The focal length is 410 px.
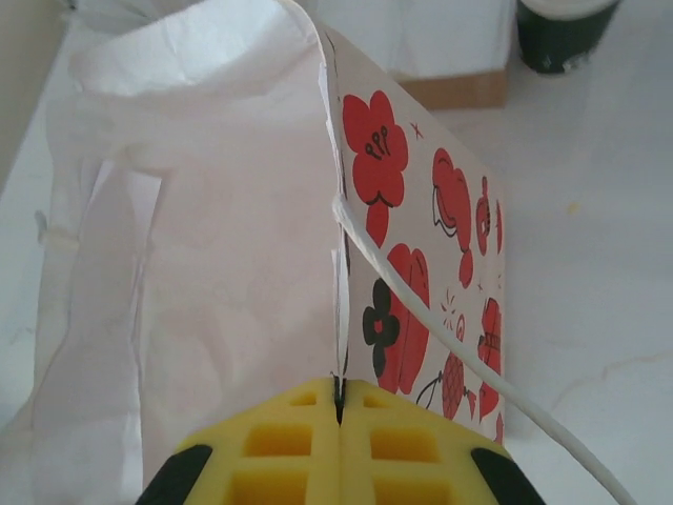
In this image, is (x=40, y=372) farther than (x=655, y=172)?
Yes

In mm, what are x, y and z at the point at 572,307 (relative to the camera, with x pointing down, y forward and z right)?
(45, 336, 195)

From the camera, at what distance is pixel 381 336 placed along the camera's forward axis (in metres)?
0.120

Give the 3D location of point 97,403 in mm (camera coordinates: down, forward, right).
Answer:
(166, 451, -261)

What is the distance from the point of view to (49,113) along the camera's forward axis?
62.3cm

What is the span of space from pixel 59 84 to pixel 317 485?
81.1cm

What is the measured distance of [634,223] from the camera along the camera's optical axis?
0.334m

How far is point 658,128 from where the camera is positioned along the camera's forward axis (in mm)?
344

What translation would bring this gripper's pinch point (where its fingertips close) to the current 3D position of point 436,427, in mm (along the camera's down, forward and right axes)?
(-4, -24, 16)

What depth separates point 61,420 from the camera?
461mm

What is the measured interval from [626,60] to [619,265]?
0.188 m

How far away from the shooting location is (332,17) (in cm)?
43.9

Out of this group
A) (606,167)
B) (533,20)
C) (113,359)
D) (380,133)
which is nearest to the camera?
(380,133)

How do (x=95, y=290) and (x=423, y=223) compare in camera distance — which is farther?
(x=95, y=290)

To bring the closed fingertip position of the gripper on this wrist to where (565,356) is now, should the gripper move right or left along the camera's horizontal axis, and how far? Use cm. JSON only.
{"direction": "right", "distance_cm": 18.5}

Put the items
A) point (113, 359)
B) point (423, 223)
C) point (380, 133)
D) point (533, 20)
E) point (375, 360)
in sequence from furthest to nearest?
point (113, 359)
point (533, 20)
point (423, 223)
point (380, 133)
point (375, 360)

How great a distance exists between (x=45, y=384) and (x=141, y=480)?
17.0 centimetres

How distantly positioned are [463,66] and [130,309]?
418 millimetres

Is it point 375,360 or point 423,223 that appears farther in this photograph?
point 423,223

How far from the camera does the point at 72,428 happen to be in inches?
17.93

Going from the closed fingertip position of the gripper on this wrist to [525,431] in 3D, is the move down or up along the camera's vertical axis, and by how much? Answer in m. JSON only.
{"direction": "down", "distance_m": 0.110}

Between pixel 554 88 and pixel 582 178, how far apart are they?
0.092m

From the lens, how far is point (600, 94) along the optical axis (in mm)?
367

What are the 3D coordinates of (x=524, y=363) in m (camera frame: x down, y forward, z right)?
(0.092, 0.339, 0.157)

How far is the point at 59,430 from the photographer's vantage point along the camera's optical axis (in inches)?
18.08

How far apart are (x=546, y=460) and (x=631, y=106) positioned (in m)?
0.305

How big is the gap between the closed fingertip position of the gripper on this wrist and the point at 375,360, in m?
0.025
